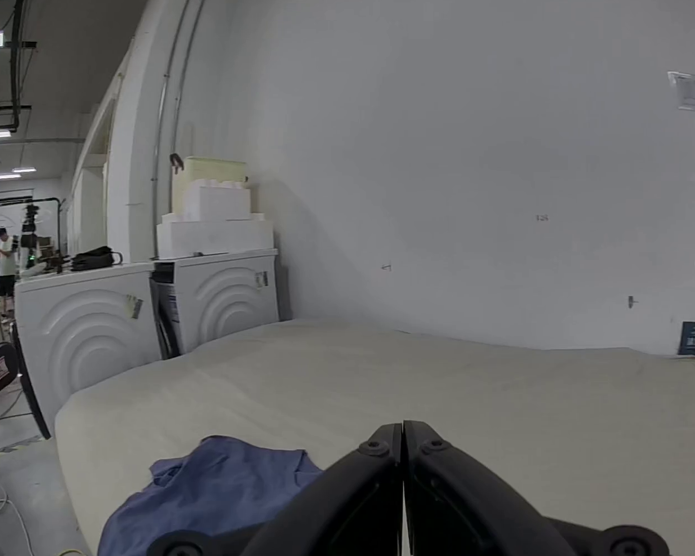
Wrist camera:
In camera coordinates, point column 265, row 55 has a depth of 1.76 m.
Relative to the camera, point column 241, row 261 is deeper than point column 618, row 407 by 0.97 m.
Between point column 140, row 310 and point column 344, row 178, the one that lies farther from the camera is point column 344, row 178.
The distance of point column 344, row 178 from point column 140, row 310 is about 1.04 m.
